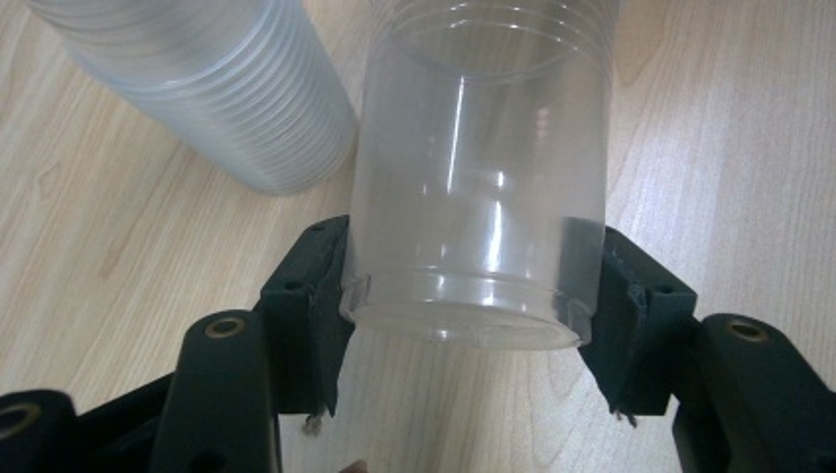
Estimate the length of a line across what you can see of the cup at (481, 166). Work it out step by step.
Actual size ≈ 4.9 cm
Opposite edges: (358, 153), (604, 179)
Size in pixels = sqrt((604 - 358)^2 + (179 - 153)^2) = 247 px
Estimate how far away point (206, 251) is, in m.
0.21
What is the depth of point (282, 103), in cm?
15.3
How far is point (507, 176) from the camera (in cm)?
7.5
